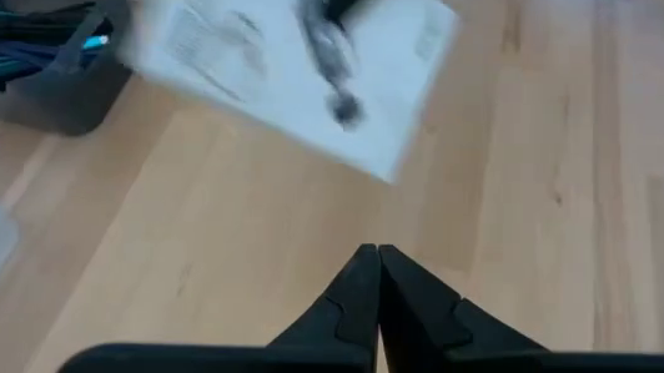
1. Which object, the spot at pixel x=662, y=64 or the spot at pixel x=99, y=220, has more distance to the camera?
(A) the spot at pixel x=662, y=64
(B) the spot at pixel x=99, y=220
A
2. Which object, the spot at pixel x=556, y=69 or the spot at pixel x=16, y=186, has more distance to the camera?
(A) the spot at pixel x=556, y=69
(B) the spot at pixel x=16, y=186
A
3. Which object, the spot at pixel x=366, y=159 or the spot at pixel x=584, y=338, has more distance to the camera?
(A) the spot at pixel x=366, y=159
(B) the spot at pixel x=584, y=338
B
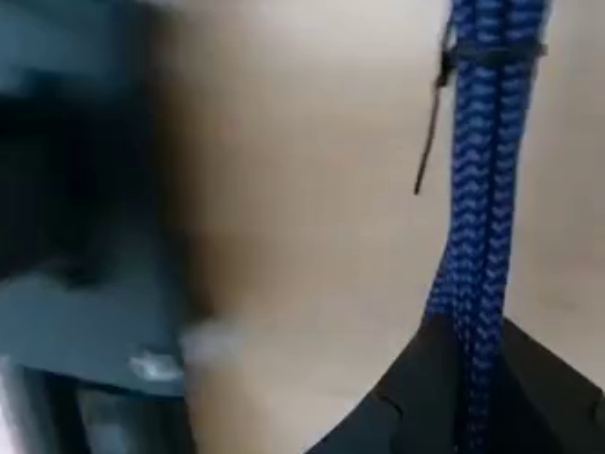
4. Which object, the spot at pixel x=500, y=168 or the spot at pixel x=283, y=26, has more distance to the camera?
(A) the spot at pixel x=283, y=26
(B) the spot at pixel x=500, y=168
A
5. Which object, the spot at pixel x=514, y=88 or the spot at pixel x=13, y=88, has more distance to the camera?
(A) the spot at pixel x=13, y=88
(B) the spot at pixel x=514, y=88
A
6. Which object, the spot at pixel x=390, y=20 or the spot at pixel x=379, y=298, has more distance to the camera?
(A) the spot at pixel x=390, y=20
(B) the spot at pixel x=379, y=298
B
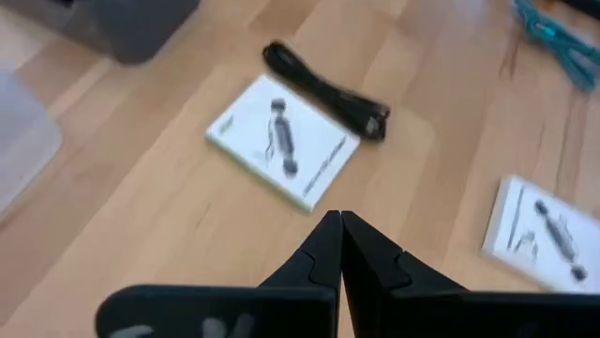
7. Which object, the spot at pixel x=332, y=272 or the spot at pixel x=260, y=238, has more distance to the camera?
(A) the spot at pixel x=260, y=238
(B) the spot at pixel x=332, y=272
A
8. Which object, the spot at pixel x=131, y=190 or the spot at pixel x=482, y=95, has more distance to the camera?
(A) the spot at pixel x=482, y=95
(B) the spot at pixel x=131, y=190
A
9. Which object, the spot at pixel x=88, y=101 or the spot at pixel x=490, y=69, has more distance to the camera?
(A) the spot at pixel x=490, y=69
(B) the spot at pixel x=88, y=101
A
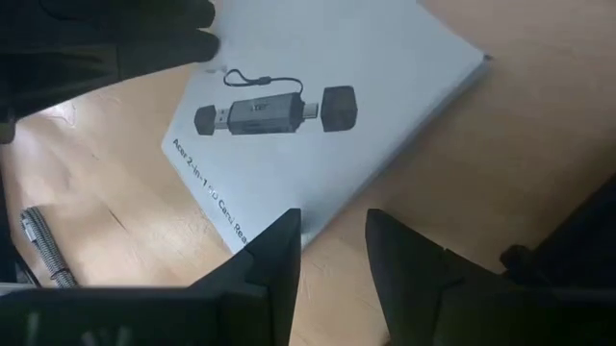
10. Which object, the spot at pixel x=505, y=72 or the spot at pixel x=106, y=29, has more distance to the camera?
(A) the spot at pixel x=505, y=72
(B) the spot at pixel x=106, y=29
B
11. Which object, the spot at pixel x=118, y=181 or the spot at pixel x=272, y=225, has more distance to the camera?
(A) the spot at pixel x=272, y=225
(B) the spot at pixel x=118, y=181
B
12. Which object, the spot at pixel x=159, y=113 or the spot at pixel x=515, y=236, has more distance to the camera?
(A) the spot at pixel x=515, y=236
(B) the spot at pixel x=159, y=113
B
